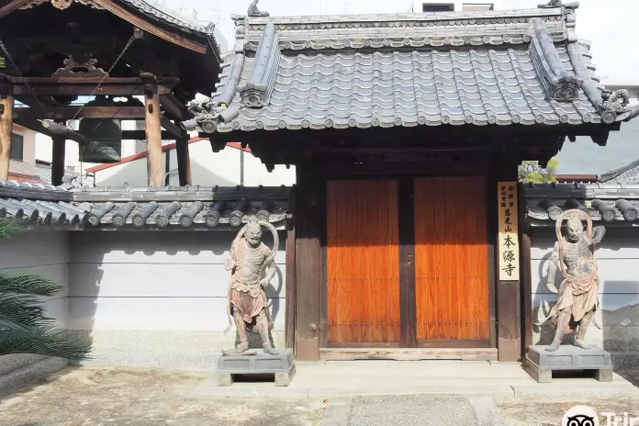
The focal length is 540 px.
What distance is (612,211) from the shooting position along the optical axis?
7.80 m

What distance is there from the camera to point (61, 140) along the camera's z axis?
559 inches

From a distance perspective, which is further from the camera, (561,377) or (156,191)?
(156,191)

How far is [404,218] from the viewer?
8.55 meters

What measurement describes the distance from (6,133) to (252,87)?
7084mm

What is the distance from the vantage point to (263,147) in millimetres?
8092

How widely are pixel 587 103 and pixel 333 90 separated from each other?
11.7 feet

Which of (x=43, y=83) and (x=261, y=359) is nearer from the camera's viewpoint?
(x=261, y=359)

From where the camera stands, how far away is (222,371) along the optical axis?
754 cm

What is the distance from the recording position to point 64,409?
22.9 feet

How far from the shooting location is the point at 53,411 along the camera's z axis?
6.93 metres

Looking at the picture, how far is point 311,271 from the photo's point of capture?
848 cm

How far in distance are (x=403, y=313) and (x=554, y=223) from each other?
2653mm

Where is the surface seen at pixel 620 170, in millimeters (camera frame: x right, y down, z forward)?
(12190, -1723, 21293)

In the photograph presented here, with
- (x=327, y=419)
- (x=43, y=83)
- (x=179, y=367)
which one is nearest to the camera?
(x=327, y=419)

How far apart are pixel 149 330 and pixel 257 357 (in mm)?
2415

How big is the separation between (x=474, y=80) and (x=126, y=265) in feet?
20.6

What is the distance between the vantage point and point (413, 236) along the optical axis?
28.0 ft

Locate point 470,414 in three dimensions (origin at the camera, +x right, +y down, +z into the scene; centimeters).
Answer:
(172, 229, 619)

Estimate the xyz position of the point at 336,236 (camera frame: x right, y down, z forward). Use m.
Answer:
(0.28, 0.37, 8.70)

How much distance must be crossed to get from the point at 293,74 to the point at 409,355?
4.78 metres

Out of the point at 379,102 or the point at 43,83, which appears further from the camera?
the point at 43,83

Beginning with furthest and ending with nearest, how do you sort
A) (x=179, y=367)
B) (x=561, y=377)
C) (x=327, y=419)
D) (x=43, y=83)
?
(x=43, y=83), (x=179, y=367), (x=561, y=377), (x=327, y=419)
